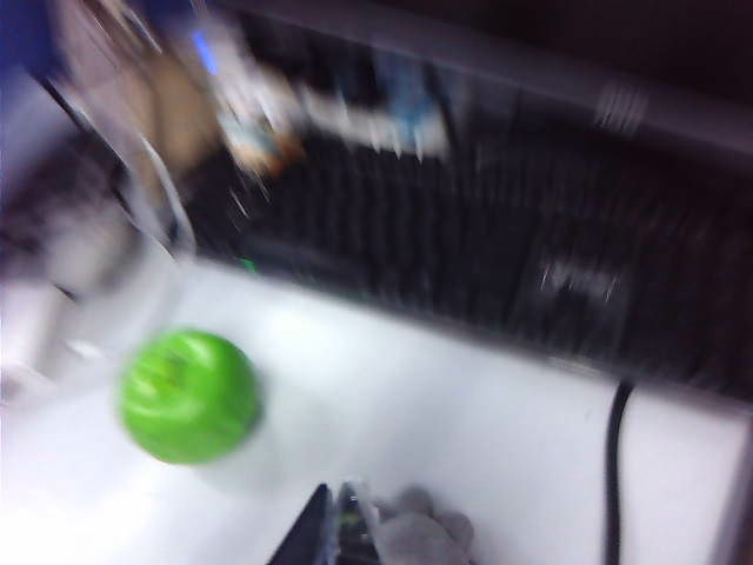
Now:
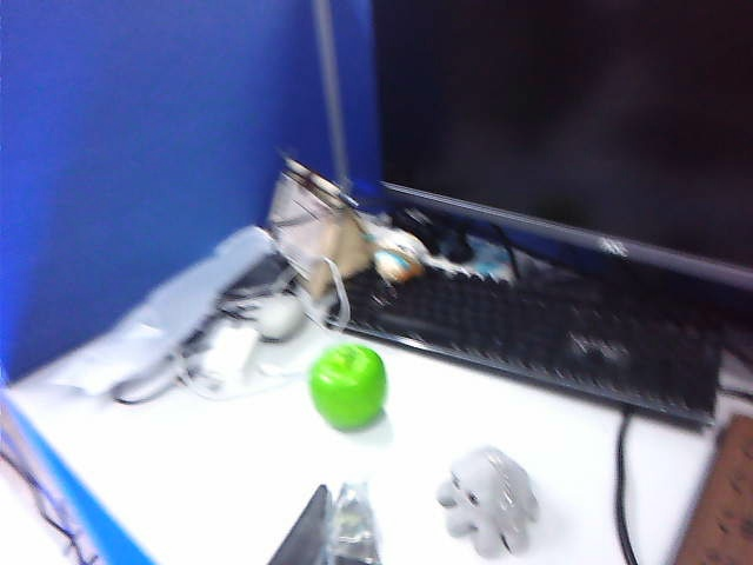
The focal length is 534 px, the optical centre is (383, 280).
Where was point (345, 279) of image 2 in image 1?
[191, 169]
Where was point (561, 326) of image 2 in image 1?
[523, 243]
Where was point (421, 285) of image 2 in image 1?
[307, 175]
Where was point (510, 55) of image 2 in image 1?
out of view
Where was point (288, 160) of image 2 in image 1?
out of view
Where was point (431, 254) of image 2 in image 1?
[319, 104]
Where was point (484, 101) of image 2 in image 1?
out of view
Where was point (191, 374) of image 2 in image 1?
out of view
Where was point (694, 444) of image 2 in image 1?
[719, 427]
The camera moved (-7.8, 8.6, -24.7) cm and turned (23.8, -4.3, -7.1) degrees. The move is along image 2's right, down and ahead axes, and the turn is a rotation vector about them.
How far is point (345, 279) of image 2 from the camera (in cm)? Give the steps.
Match in image 1: (191, 169)
Lens distortion: small
With the camera's turn undone = (191, 169) rotated by (-23.8, 4.3, 7.1) degrees = (238, 374)
Shift in x = 238 - 345 = -107 px
Pixels from centre = 238 - 383 = -145 px
Depth = (focal length * move right - pixels from centre * move ahead) / shift = (534 * (-7.8) - (-145) * (-24.7)) / (-107) = (-4165.2 - 3581.5) / (-107) = -7746.7 / (-107) = 72.4 cm
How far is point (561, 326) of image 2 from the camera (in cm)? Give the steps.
Match in image 1: (523, 243)
Lens distortion: small
With the camera's turn undone = (523, 243) rotated by (-23.8, 4.3, 7.1) degrees = (568, 497)
Shift in y = 497 - 326 = 171 px
Pixels from centre = 497 - 280 = 217 px
Depth = (focal length * move down - pixels from centre * move ahead) / shift = (534 * 8.6 - 217 * (-24.7)) / 171 = (4592.4 - (-5359.9)) / 171 = 9952.3 / 171 = 58.2 cm
